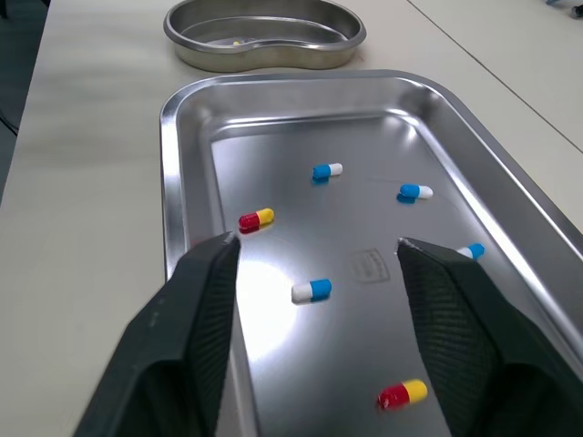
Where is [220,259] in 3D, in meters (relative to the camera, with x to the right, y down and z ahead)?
(-0.015, 0.008, 0.078)

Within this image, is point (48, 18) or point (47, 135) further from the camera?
point (48, 18)

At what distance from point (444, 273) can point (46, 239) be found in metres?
0.191

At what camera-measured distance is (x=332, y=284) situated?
179 mm

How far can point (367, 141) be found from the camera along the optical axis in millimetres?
255

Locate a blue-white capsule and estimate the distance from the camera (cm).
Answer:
(311,291), 17.0 cm

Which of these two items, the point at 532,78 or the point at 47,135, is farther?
the point at 532,78

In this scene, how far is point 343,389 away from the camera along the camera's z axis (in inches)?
5.83

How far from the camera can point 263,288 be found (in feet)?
0.572

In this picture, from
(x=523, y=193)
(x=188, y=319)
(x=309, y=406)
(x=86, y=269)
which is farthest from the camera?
(x=523, y=193)

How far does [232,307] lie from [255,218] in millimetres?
108

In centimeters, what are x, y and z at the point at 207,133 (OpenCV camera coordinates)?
(-5.7, -5.9, 23.9)

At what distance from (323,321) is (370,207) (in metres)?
0.081

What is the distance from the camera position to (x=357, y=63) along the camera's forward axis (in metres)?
0.324

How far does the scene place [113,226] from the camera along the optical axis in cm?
19.0

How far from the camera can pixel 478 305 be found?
2.56 inches

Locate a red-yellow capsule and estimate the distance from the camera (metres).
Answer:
(256,219), 0.193 metres

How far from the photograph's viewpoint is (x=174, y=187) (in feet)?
0.583

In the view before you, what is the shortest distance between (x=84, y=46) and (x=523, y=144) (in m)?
0.374
